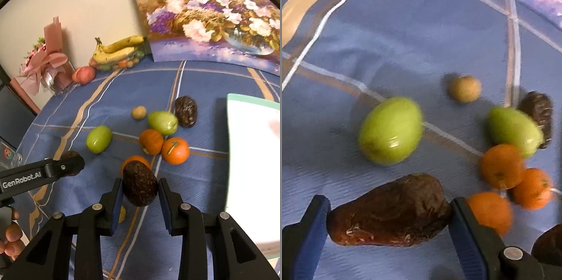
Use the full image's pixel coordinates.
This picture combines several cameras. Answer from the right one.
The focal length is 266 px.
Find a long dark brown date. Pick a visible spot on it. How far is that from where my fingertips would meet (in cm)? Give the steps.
Where the fingertips would meet: pixel (385, 199), depth ~ 13.1 cm
Long dark brown date: pixel (389, 218), depth ~ 10.5 cm
Ahead = object depth - fingertip depth = 10.5 - 13.1 = -2.6 cm
Right of the fingertips ~ 0.1 cm
Down from the fingertips ~ 0.1 cm
Distance = sqrt(ahead**2 + right**2 + down**2) = sqrt((-2.6)**2 + 0.1**2 + 0.1**2) = 2.6 cm
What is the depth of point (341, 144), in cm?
18.6
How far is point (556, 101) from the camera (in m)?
0.266
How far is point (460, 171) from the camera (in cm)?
20.1
